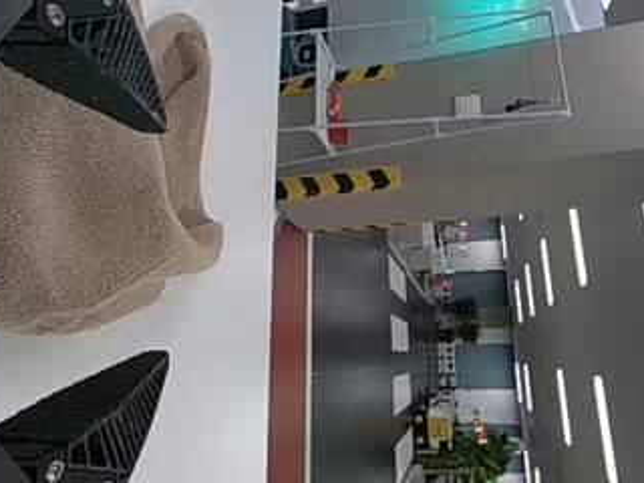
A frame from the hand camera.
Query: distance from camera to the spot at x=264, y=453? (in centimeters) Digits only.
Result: 54.6
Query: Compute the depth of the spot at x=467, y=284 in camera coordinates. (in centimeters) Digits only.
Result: 1419.5
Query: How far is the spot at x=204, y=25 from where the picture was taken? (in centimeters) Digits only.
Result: 49.2
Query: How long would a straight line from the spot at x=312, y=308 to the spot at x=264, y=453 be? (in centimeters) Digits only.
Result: 271.4
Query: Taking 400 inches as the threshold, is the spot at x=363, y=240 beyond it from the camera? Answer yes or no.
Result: No.
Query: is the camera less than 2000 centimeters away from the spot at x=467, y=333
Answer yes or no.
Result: Yes.
